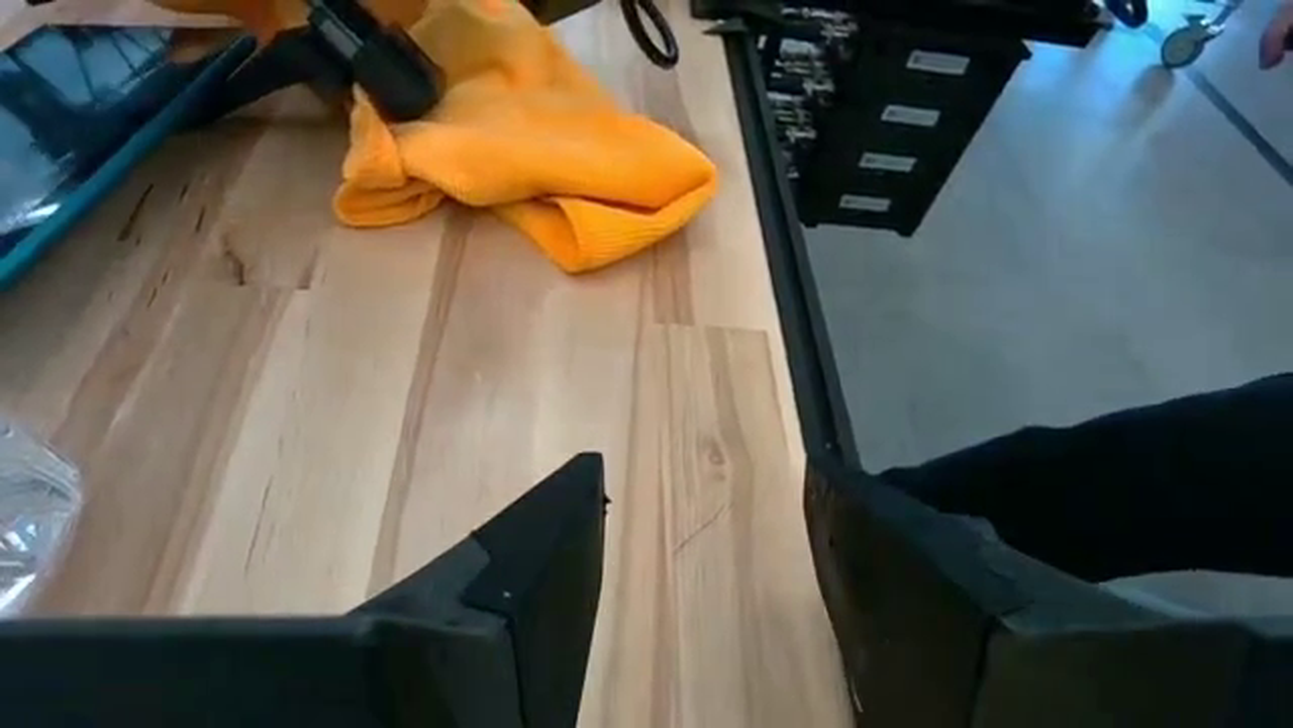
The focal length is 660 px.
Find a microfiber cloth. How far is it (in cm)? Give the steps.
Pixel: (528, 148)
Edge pixels: (357, 96), (716, 174)
Size in the image = sqrt((716 - 357)^2 + (174 - 96)^2) = 367 px
True size ≈ 15.5 cm
Depth = focal length * true size / size in the image = 660 * 15.5 / 367 = 27.9 cm
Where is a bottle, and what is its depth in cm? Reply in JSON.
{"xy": [37, 476], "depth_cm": 17.8}
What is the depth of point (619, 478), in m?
0.22
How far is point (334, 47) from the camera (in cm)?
26.0
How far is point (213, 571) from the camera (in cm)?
18.4
